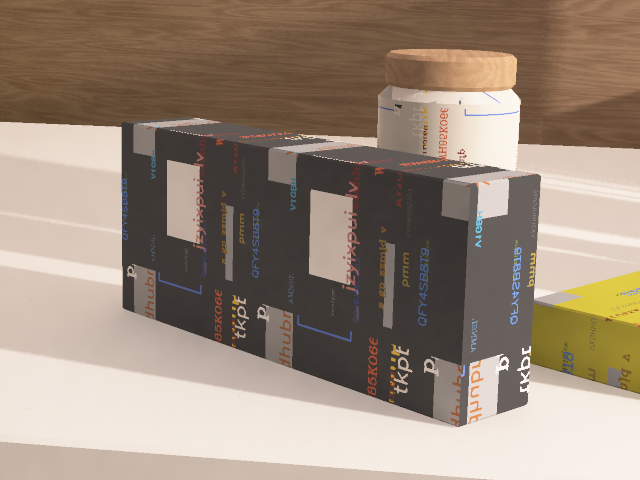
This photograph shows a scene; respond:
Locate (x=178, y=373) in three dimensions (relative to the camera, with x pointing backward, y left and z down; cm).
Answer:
(-51.1, 5.5, 5.2)

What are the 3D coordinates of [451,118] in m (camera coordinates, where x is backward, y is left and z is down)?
(-0.576, -0.057, -0.053)

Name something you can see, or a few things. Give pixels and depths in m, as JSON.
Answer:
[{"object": "box", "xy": [336, 260], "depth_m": 0.493}]

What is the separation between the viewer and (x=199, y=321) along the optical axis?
0.560 m

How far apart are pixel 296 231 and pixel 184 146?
75mm

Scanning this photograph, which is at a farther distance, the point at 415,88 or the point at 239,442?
the point at 415,88

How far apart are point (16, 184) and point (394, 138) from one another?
41.5 centimetres

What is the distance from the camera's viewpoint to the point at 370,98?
3.469 m

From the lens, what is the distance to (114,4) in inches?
148.01

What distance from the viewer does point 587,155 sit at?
44.89 inches

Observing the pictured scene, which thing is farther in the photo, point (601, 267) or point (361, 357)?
point (601, 267)

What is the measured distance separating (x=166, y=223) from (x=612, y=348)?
0.195 m

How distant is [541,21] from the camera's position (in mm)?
3238

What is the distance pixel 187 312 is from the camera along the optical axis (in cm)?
56.6

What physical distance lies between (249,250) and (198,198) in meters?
0.037

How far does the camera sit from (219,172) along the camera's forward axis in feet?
1.765

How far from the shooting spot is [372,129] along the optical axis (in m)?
3.482

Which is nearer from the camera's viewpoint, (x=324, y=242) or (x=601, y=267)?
(x=324, y=242)
